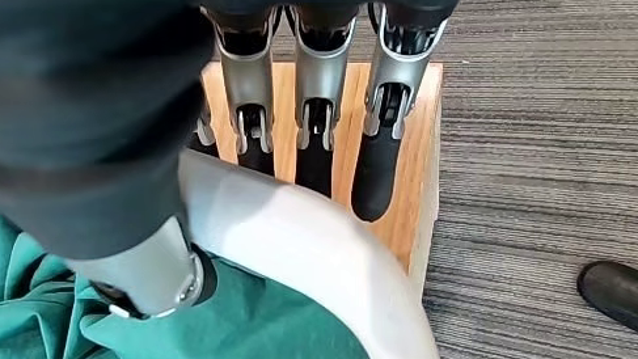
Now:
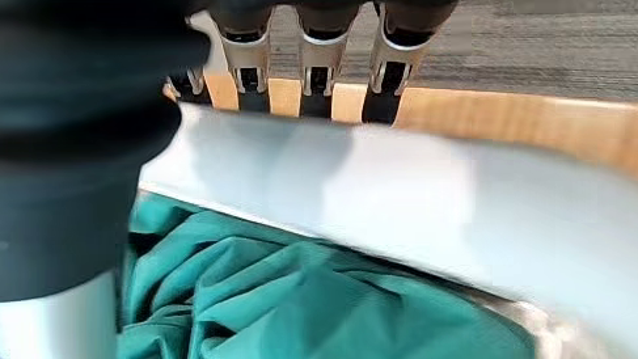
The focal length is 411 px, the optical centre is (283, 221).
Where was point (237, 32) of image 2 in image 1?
on the gripper
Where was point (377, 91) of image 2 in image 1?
on the gripper
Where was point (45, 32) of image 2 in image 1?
on the gripper
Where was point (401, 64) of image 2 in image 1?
on the gripper
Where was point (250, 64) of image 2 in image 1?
on the gripper
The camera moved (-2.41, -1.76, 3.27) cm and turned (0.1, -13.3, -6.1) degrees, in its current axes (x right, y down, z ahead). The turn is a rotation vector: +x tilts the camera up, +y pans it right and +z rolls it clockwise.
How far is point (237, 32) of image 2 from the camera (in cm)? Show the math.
Match in image 1: it moves with the camera, so can't triangulate
Depth by eye ≈ 10.8 cm
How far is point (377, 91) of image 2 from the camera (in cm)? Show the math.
Match in image 1: it moves with the camera, so can't triangulate
Depth by eye ≈ 13.1 cm
